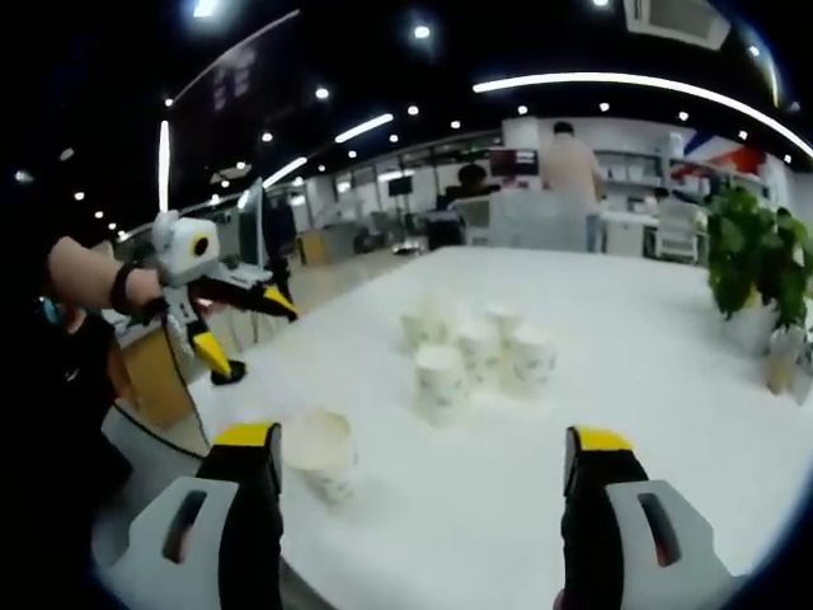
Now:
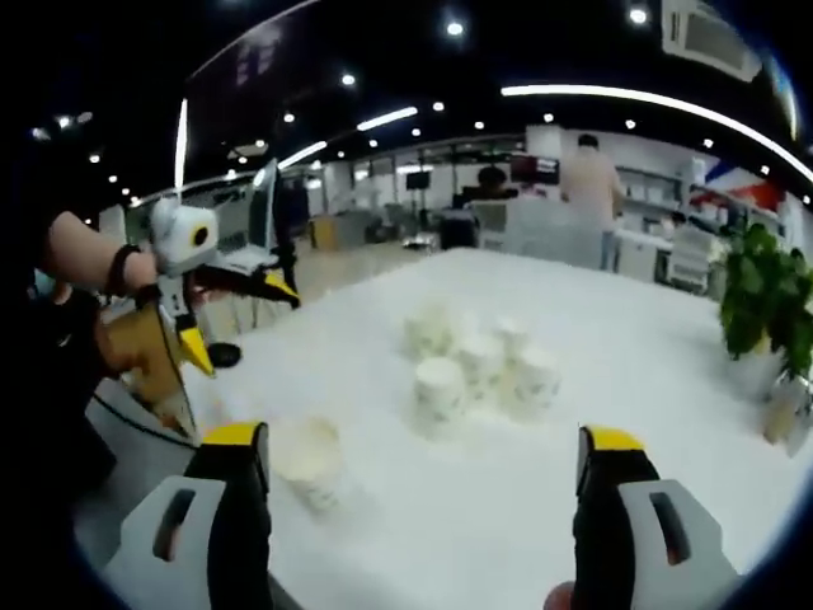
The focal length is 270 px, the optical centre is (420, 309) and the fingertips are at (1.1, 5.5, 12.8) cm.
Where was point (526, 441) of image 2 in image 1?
[529, 416]
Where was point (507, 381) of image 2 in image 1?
[504, 362]
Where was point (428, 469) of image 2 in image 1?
[436, 452]
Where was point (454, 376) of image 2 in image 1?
[453, 361]
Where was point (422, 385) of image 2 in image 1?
[423, 370]
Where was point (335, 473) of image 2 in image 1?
[348, 463]
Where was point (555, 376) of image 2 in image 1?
[550, 351]
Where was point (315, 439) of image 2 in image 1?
[327, 431]
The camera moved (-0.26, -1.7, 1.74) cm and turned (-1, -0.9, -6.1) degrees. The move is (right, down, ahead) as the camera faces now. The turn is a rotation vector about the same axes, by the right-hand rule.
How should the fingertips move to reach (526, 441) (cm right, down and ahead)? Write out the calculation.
Match in image 1: (529, 416)
Lens distortion: too large to triangulate
Depth by eye ≈ 27.3 cm
Right of the camera ≈ 12.5 cm
Down from the camera ≈ 15.6 cm
Offset = (right, down, depth) − fingertips = (12.5, 15.6, 27.3) − (1.1, 5.5, 12.8) = (11.4, 10.1, 14.5) cm
Between the fingers? no
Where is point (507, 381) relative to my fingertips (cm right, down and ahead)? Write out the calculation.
Match in image 1: (504, 362)
Lens distortion: too large to triangulate
Depth by eye ≈ 31.3 cm
Right of the camera ≈ 10.8 cm
Down from the camera ≈ 8.9 cm
Offset = (right, down, depth) − fingertips = (10.8, 8.9, 31.3) − (1.1, 5.5, 12.8) = (9.7, 3.4, 18.5) cm
Between the fingers? no
